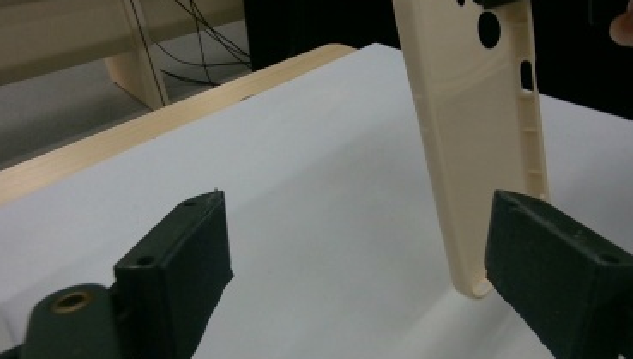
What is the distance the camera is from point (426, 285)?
0.264 meters

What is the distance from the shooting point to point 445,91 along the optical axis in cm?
16.5

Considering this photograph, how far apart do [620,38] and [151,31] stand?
1.721 meters

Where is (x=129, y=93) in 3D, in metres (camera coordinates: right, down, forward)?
(-0.982, -0.451, 1.995)

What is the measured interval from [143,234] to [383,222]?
0.656 feet

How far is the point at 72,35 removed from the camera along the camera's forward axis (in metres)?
1.422

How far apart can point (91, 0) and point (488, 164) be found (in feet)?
5.407

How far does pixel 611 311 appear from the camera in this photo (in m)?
0.061

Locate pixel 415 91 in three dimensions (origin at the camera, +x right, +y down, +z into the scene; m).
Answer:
(0.043, -0.038, 0.159)

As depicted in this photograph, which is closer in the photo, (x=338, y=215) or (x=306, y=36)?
(x=338, y=215)

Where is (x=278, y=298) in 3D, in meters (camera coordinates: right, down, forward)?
(-0.026, 0.083, 0.259)

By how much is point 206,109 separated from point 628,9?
0.450 meters

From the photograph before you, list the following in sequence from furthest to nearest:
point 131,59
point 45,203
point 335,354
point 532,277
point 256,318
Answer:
point 131,59
point 45,203
point 256,318
point 335,354
point 532,277

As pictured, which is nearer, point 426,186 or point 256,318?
point 256,318

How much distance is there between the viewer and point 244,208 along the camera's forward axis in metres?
0.330

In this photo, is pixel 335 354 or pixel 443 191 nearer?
pixel 443 191

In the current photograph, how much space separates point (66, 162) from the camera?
16.81 inches

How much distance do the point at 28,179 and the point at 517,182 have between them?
1.529 ft

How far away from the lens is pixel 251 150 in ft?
1.312

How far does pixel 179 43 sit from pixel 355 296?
8.195 ft

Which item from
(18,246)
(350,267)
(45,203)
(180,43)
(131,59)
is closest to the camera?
(350,267)

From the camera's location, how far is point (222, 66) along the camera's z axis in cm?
218.6

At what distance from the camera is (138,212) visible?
33.0 centimetres
